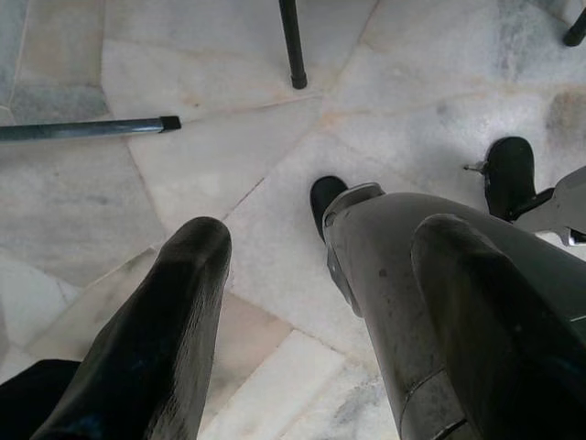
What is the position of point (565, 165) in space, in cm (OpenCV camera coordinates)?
(42.6, -8.7, 56.4)

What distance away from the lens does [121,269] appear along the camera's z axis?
2.022 ft

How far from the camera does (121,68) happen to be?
1.855 ft

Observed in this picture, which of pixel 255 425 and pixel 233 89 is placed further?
pixel 255 425

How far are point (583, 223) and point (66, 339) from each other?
0.780 meters

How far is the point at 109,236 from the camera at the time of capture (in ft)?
1.997

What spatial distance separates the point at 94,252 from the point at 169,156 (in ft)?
0.692

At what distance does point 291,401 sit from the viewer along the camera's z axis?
64.0 centimetres

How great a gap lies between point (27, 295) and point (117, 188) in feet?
0.831

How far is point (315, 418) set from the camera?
64.5 centimetres

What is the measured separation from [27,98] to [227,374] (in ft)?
1.828

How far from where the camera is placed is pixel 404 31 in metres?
0.548

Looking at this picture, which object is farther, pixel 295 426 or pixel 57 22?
pixel 295 426

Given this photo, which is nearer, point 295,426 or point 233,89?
point 233,89

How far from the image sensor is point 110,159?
0.592m

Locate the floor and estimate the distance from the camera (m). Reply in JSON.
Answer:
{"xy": [230, 137], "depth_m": 0.580}

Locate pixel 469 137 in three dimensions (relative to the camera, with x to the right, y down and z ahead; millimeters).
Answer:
(275, -131, 565)

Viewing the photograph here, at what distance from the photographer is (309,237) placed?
1.961 feet
